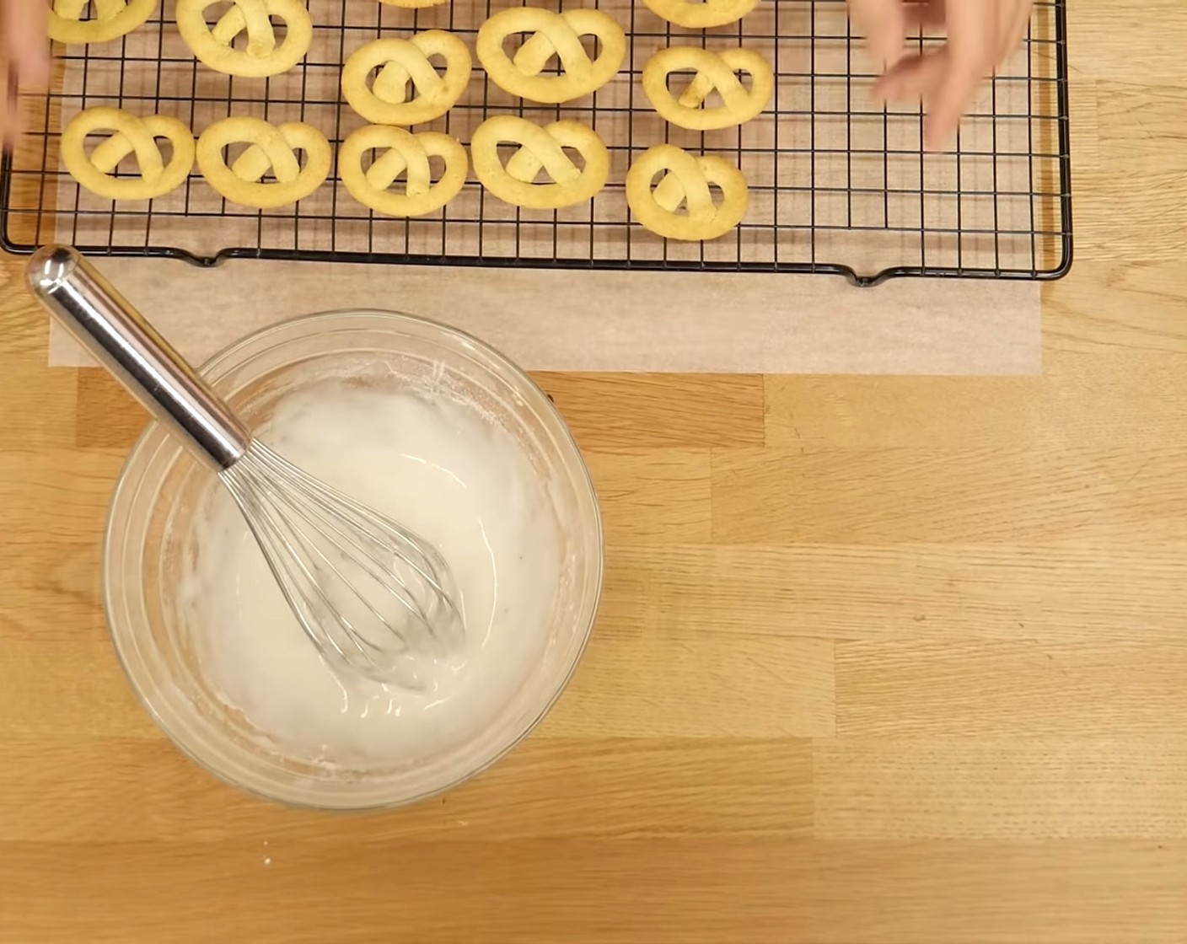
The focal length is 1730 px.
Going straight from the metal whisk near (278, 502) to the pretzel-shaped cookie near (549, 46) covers 8 inches.
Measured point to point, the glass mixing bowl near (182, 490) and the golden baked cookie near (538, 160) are 8 inches apart.
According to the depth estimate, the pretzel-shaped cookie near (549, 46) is 27 inches from the camera.
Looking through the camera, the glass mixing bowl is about 26 inches away.
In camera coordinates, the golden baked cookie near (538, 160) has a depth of 27 inches.
